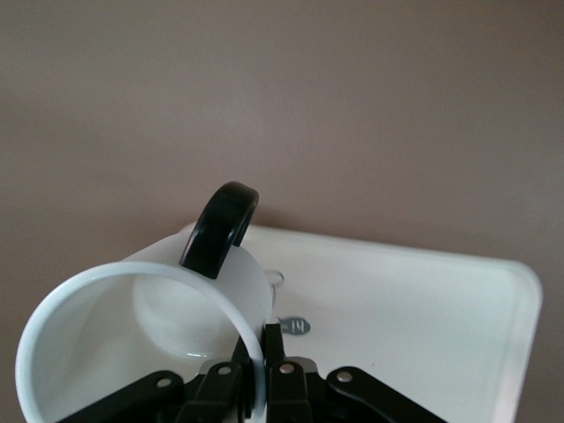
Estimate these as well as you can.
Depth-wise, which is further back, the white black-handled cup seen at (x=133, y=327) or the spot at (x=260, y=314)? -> white black-handled cup seen at (x=133, y=327)
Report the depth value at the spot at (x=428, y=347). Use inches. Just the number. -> 11.7
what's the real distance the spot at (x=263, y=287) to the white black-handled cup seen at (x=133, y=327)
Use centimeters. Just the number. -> 7.4
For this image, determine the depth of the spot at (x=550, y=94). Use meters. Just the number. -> 0.284
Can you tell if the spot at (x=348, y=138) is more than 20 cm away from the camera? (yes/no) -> yes
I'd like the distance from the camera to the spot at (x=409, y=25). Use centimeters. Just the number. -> 26.9
